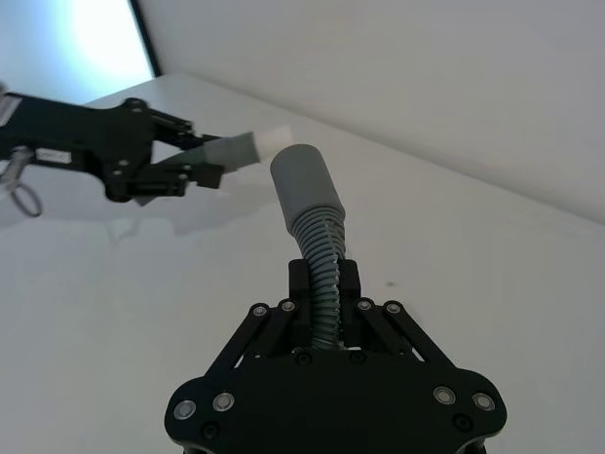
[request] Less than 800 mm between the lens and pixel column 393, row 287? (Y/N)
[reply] Y
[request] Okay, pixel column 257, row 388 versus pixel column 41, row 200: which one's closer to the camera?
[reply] pixel column 257, row 388
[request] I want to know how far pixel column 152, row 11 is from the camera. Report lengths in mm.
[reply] approximately 724 mm
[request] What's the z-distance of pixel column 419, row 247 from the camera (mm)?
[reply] approximately 367 mm
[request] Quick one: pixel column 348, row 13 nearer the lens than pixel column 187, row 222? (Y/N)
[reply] N
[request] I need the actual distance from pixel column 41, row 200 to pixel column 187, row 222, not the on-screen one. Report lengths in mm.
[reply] approximately 196 mm
